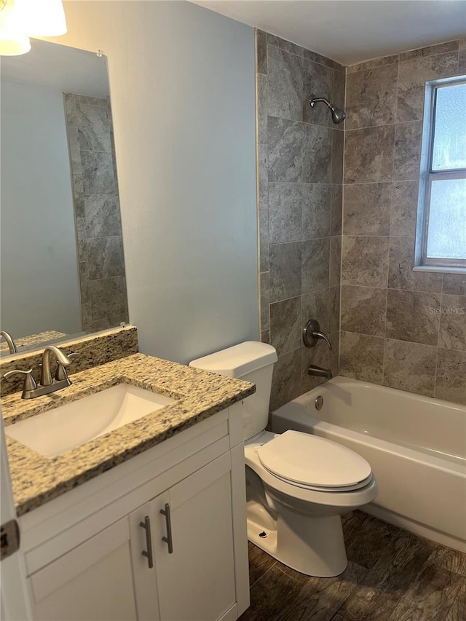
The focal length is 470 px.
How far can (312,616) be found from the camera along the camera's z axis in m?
1.77

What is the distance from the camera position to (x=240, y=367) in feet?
6.64

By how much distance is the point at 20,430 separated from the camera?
1.36 m

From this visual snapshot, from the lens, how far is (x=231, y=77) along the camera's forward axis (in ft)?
6.85

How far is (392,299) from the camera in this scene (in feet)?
9.34

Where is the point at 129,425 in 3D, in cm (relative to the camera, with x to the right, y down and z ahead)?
(-28, 31, 126)

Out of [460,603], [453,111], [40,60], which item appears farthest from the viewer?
[453,111]

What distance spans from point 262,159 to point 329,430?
4.64 ft

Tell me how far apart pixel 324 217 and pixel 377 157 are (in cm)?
47

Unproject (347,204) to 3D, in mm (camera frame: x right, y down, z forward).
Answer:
(726, -673, 2943)

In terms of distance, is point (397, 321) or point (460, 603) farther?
point (397, 321)

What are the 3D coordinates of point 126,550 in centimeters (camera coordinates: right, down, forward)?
(-28, 62, 121)

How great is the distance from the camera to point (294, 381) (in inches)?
109

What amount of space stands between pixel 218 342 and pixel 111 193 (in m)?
0.88

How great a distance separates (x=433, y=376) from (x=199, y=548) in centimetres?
187

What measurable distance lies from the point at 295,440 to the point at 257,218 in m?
1.09

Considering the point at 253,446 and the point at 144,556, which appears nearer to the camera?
the point at 144,556

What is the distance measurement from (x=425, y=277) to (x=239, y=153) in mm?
1309

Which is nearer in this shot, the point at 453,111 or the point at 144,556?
the point at 144,556

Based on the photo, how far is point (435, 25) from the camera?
85.8 inches

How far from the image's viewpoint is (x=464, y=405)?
264cm

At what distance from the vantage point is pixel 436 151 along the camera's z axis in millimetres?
2684

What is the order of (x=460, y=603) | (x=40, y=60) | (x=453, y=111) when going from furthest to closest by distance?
(x=453, y=111) → (x=460, y=603) → (x=40, y=60)
